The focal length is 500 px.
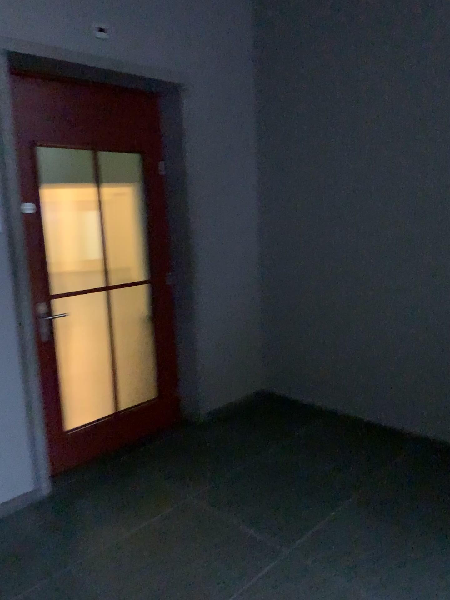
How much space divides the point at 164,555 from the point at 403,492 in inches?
52.5

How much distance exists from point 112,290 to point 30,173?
898mm

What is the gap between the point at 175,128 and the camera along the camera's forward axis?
11.1 feet

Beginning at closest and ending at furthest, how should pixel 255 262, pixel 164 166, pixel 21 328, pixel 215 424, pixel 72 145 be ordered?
1. pixel 21 328
2. pixel 72 145
3. pixel 164 166
4. pixel 215 424
5. pixel 255 262

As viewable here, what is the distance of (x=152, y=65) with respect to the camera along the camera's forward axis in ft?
10.3

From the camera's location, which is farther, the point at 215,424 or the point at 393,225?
the point at 215,424

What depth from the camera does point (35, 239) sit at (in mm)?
2814

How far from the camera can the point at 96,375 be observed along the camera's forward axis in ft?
10.7

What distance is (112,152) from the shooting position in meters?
3.19

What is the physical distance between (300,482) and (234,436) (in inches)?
29.0

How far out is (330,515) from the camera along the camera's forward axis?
255 cm

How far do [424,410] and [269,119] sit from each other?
2315mm

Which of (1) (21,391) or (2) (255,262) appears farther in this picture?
(2) (255,262)

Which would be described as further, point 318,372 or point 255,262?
point 255,262

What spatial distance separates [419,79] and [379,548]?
2552 mm

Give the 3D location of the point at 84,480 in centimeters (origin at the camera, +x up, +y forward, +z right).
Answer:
(-111, 296, -83)

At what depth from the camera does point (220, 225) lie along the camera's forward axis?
3768 mm

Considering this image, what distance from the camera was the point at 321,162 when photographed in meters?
3.48

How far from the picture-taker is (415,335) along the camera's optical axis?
3146 mm

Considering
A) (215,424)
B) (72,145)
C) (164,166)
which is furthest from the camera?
(215,424)

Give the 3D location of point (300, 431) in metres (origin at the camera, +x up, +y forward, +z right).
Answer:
(-0.97, 3.52, 0.54)

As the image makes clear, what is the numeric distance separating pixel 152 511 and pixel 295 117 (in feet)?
8.97

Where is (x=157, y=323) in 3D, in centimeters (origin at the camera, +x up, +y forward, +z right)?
(-22, 358, -48)
